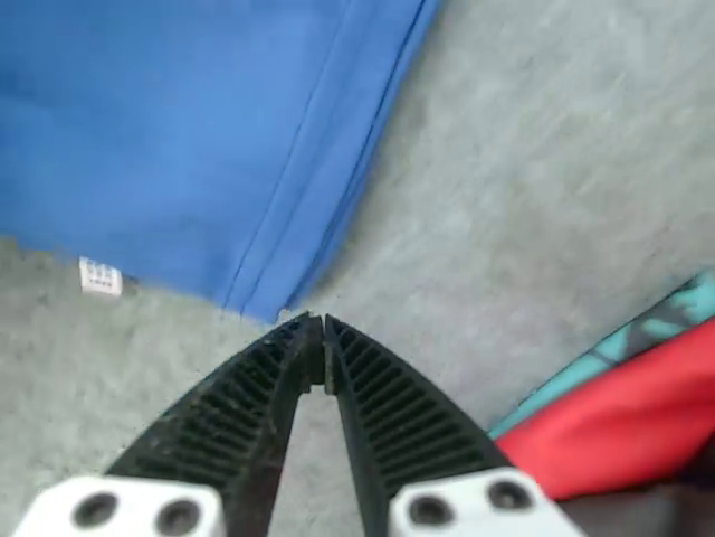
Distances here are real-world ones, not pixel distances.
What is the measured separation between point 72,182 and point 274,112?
0.073 meters

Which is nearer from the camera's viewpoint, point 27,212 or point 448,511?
point 448,511

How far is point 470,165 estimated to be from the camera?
0.174 metres

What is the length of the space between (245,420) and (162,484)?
0.068 feet

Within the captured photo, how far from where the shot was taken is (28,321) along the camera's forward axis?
0.655 feet

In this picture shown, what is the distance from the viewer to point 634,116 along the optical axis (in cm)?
16.8

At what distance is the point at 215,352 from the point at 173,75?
0.344ft

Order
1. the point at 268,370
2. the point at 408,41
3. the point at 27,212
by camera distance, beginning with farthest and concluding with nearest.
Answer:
1. the point at 27,212
2. the point at 408,41
3. the point at 268,370

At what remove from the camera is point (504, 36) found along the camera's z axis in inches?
6.24

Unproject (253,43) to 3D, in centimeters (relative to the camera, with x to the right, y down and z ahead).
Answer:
(-3.0, -6.8, 15.7)

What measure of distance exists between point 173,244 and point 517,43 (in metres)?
0.132

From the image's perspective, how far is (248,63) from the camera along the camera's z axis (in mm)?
160

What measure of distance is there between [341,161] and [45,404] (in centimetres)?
16.5

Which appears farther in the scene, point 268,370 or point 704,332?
point 704,332

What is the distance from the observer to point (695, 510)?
0.167 m

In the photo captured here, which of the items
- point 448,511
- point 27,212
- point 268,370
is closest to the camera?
point 448,511

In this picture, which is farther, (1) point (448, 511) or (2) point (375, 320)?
(2) point (375, 320)

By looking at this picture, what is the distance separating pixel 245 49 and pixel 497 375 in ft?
0.506

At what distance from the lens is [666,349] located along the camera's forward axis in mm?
180

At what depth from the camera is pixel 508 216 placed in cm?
18.2

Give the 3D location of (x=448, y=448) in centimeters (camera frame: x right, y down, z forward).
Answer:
(1.7, 3.3, 8.9)

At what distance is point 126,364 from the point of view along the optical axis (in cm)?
20.7

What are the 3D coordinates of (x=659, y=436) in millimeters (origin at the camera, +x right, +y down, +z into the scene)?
(113, 64, 187)
